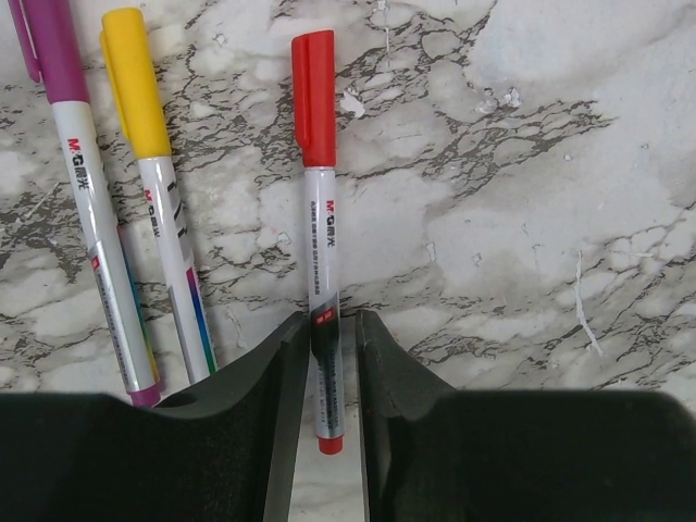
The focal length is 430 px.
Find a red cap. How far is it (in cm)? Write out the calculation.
Position in the image: (312, 49)
Edge pixels: (312, 33), (316, 166)
Span in pixels = sqrt((316 - 312)**2 + (166 - 33)**2) = 133 px
True span ~ 3.8 cm
Distance = focal length * true span / span in pixels = 430 * 3.8 / 133 = 12.3 cm
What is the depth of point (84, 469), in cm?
3.1
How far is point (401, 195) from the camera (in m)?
0.148
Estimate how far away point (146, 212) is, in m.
0.141
